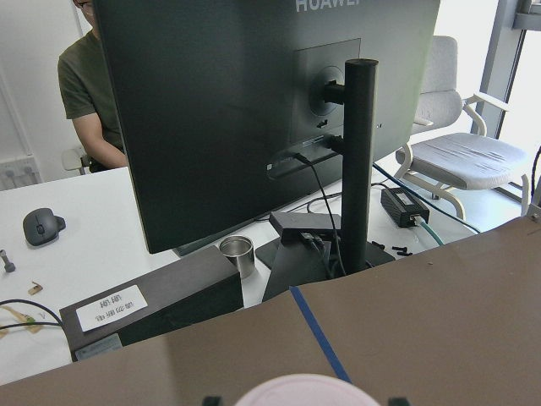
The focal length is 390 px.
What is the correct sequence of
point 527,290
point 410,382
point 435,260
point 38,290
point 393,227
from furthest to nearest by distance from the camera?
point 393,227 > point 38,290 > point 435,260 > point 527,290 > point 410,382

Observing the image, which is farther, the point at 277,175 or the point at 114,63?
the point at 277,175

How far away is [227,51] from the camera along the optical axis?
16.31 inches

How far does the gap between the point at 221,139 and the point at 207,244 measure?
11.89 inches

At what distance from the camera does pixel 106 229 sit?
77.8 centimetres

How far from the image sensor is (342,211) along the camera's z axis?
0.553 meters

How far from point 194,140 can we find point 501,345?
0.382 meters

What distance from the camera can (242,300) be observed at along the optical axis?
576 millimetres

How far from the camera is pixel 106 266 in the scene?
68.0cm

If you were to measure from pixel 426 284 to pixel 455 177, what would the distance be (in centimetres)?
120.9

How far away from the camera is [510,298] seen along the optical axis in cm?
43.7

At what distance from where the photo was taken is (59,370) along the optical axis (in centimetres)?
38.7

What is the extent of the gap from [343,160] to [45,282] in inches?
20.87

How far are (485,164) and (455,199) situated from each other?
21.3 cm

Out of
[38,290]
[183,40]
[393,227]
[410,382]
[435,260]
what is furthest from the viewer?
[393,227]

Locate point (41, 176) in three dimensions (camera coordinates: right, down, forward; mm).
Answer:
(-1234, -136, 2097)

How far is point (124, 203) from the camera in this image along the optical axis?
0.863 metres

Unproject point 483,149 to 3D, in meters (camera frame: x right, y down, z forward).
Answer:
(0.934, -0.231, 1.717)

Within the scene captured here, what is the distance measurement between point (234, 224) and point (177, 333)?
0.167 meters

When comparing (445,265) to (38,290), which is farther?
(38,290)

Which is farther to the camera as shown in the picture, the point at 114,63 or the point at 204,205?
the point at 204,205

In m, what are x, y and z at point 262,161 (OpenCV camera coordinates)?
(-0.012, -0.053, 0.511)

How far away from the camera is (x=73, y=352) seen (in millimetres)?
454
